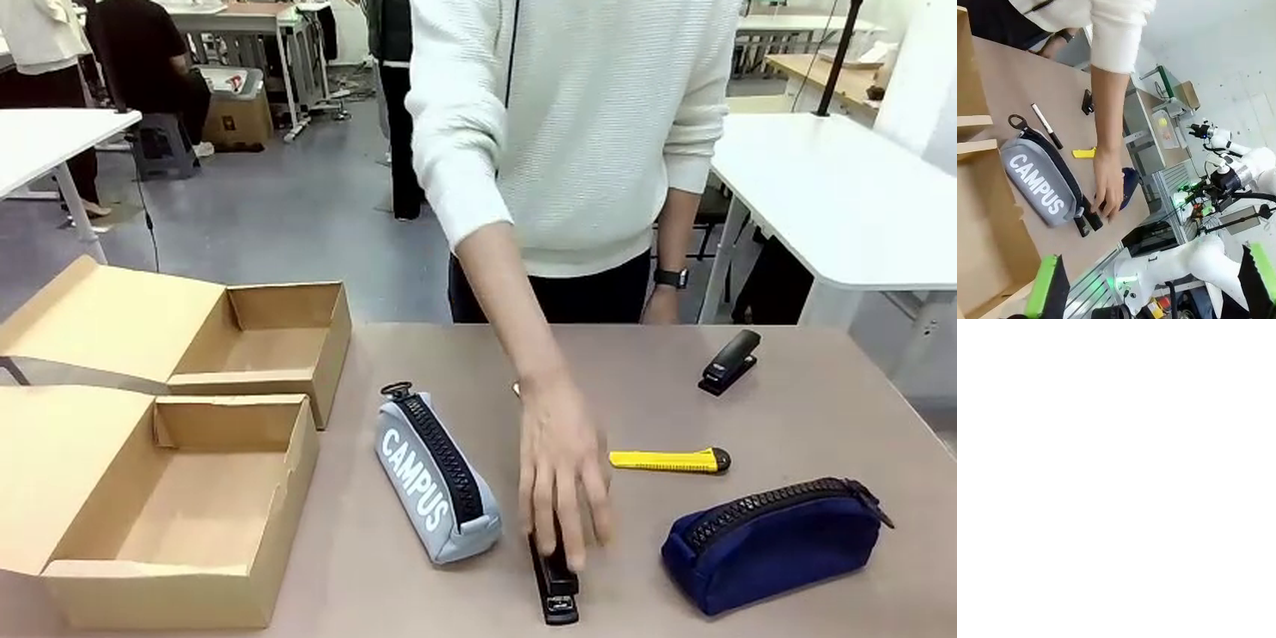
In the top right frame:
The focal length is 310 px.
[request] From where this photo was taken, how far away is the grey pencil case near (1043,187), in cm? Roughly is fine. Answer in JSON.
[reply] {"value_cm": 64}
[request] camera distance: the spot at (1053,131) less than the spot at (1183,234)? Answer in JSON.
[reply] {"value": true}
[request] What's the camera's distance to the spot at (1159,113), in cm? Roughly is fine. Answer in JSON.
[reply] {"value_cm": 214}
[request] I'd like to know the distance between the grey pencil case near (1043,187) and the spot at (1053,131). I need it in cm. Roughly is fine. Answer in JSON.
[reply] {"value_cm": 21}
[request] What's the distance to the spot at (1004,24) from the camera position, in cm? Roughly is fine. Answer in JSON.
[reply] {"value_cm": 74}
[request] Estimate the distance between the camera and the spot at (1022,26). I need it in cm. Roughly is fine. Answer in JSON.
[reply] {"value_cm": 77}
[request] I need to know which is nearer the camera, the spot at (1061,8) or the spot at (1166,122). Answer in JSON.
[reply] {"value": "spot at (1061,8)"}
